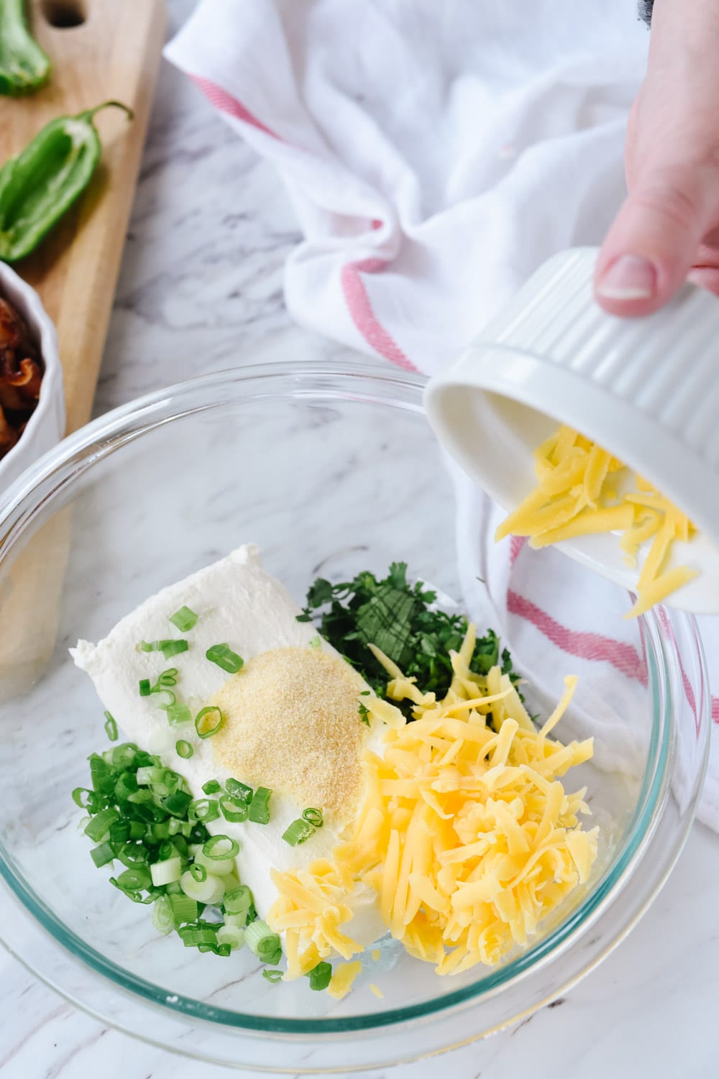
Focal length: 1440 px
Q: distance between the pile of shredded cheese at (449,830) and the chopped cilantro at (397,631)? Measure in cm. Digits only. 7.4
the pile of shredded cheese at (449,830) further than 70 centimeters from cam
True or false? false
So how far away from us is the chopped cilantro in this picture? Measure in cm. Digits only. 42.6
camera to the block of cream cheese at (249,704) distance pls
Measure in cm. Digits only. 39.7
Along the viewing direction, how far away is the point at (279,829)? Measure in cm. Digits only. 38.4
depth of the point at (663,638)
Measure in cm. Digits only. 40.6
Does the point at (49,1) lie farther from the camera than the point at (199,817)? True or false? true
